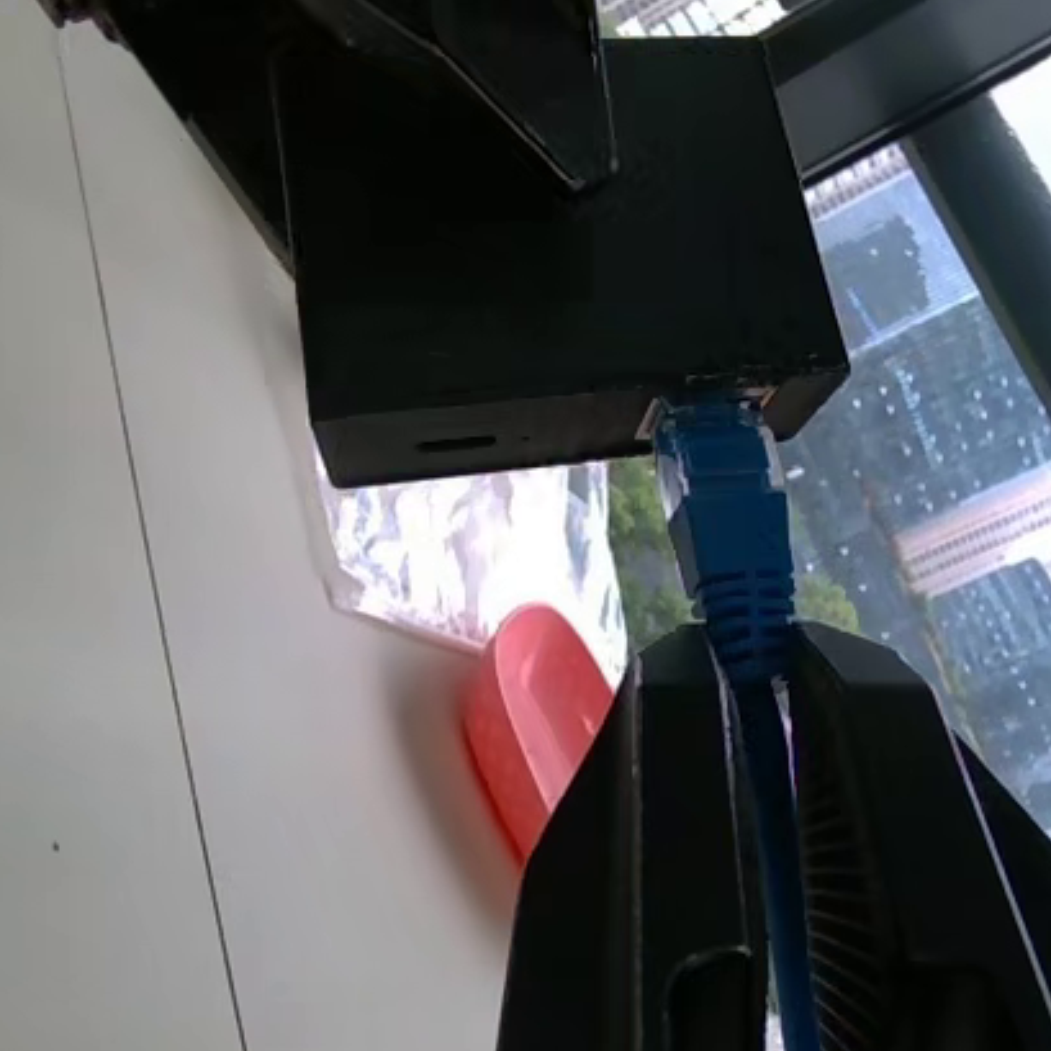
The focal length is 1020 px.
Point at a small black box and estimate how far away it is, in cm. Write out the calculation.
Location: (499, 322)
Edge pixels: (297, 271), (805, 216)
Span in pixels = √((805 - 297)² + (271 - 216)²) = 511 px
Actual span ≈ 5.8 cm
Depth = focal length · actual span / span in pixels = 1020 · 5.8 / 511 = 11.6 cm
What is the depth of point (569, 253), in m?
0.111
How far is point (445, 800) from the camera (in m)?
0.420
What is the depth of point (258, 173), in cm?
12.5
